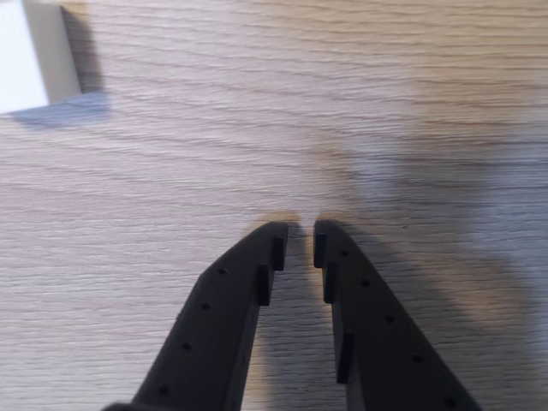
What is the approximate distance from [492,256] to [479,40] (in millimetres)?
85

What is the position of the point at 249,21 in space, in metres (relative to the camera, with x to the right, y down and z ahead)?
(-0.005, -0.051, 0.106)

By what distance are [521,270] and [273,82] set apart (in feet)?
0.43

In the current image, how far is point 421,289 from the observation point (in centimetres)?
14.0

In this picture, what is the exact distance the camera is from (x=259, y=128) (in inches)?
4.66

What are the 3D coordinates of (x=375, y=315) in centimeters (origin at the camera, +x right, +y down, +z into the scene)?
(2.4, 2.7, 8.1)

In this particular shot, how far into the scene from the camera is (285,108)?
11.7 centimetres

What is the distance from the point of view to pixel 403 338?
7.4 cm

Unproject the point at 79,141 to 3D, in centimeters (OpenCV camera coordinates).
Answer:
(-6.0, -1.7, 11.4)

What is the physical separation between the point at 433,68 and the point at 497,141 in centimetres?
3.8

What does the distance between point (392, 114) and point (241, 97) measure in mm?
48

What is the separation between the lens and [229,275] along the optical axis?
95mm

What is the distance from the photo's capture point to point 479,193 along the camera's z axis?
0.418 feet

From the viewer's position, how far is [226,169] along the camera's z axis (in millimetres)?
122

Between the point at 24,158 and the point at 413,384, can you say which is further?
the point at 24,158

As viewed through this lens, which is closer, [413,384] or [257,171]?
[413,384]

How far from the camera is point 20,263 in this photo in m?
0.13

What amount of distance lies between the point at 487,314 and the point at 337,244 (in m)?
0.10

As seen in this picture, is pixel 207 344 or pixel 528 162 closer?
pixel 207 344

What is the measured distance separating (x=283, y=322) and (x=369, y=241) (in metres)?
0.04

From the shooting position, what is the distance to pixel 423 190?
127mm
